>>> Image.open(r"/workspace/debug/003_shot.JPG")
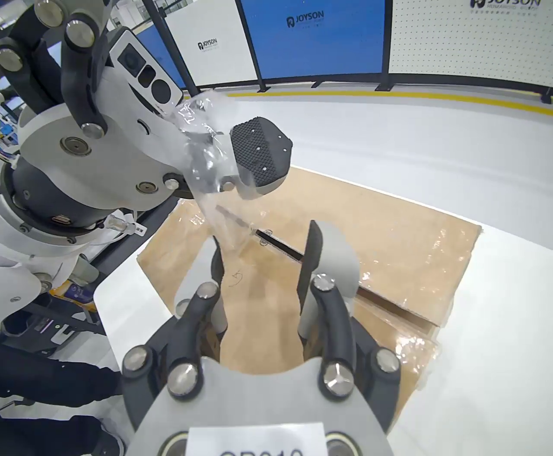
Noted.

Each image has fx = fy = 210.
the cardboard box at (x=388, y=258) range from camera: 17.9 centimeters
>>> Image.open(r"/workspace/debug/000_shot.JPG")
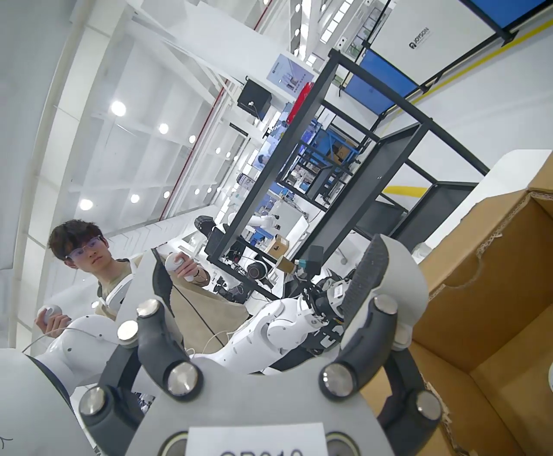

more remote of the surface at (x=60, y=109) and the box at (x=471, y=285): the surface at (x=60, y=109)
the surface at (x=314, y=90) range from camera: 60.9 centimeters
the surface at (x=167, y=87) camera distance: 426.5 centimeters
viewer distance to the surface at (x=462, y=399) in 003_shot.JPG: 22.0 centimeters
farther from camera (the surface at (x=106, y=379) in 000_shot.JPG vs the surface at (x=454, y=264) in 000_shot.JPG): the surface at (x=454, y=264) in 000_shot.JPG
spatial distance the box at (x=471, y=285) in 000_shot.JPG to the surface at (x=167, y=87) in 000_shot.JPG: 558.9 centimeters
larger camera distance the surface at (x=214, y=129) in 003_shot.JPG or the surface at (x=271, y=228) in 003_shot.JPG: the surface at (x=271, y=228) in 003_shot.JPG
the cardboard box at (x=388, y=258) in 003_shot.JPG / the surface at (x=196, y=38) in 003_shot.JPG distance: 356.7 centimeters
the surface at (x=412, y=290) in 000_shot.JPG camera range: 7.5 centimeters
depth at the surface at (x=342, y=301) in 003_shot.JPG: 7.7 centimeters
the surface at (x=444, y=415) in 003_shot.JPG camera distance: 21.8 centimeters
